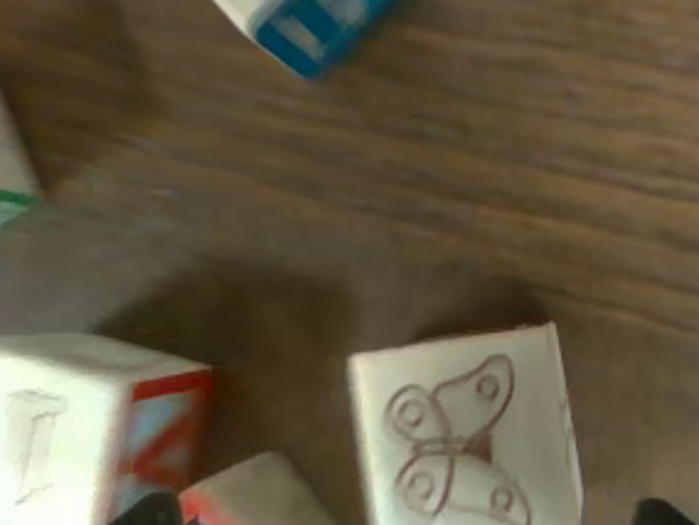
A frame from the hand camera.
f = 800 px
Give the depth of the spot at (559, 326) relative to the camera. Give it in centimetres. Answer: 14.1cm.
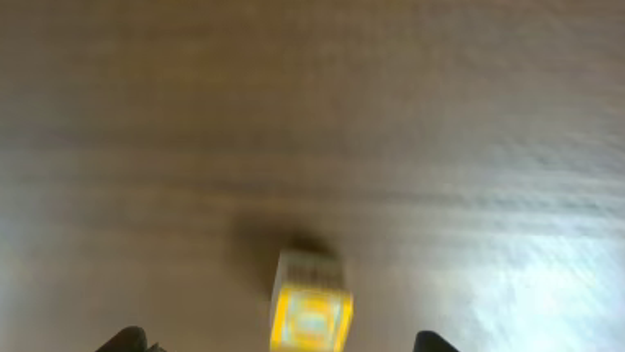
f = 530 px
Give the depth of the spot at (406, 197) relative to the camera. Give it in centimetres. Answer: 22.0cm.
